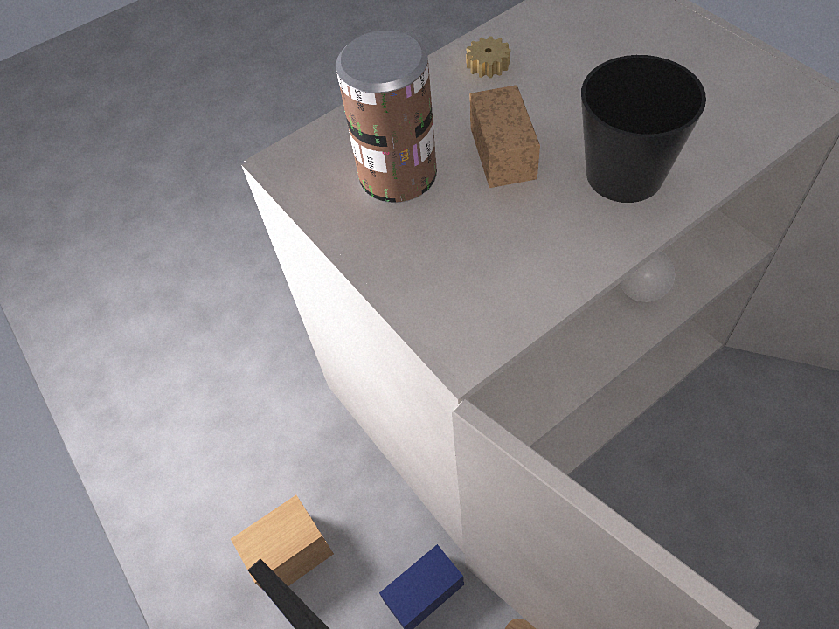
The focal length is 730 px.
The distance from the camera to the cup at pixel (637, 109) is 23.1 inches.
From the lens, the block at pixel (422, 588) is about 31.5 inches away.
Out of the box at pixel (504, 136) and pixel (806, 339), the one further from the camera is pixel (806, 339).
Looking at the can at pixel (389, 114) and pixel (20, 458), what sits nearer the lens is the can at pixel (389, 114).
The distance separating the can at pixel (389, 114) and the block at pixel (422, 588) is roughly 20.7 inches.
